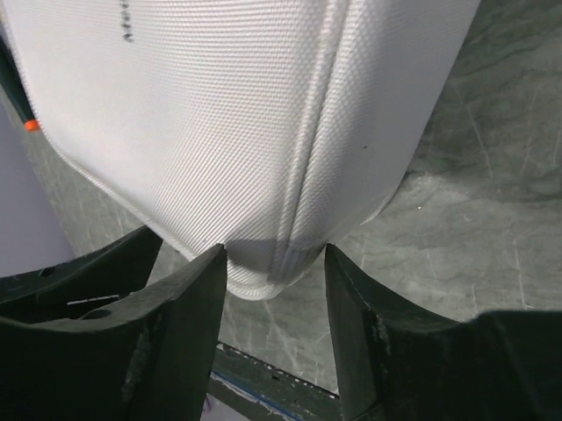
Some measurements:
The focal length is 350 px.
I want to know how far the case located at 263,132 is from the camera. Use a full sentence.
From where the picture was taken, the case located at 263,132 is about 11.0 cm away.
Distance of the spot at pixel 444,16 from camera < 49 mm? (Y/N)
N.
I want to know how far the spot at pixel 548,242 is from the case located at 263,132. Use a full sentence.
In the real scene, the spot at pixel 548,242 and the case located at 263,132 are separated by 13.7 cm, point to point.
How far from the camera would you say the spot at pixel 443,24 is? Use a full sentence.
Along the camera's viewing axis, the spot at pixel 443,24 is 10.8 cm out.
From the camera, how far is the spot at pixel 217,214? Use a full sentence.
The spot at pixel 217,214 sits 14.2 cm from the camera.
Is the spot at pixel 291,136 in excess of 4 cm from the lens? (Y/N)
Y.
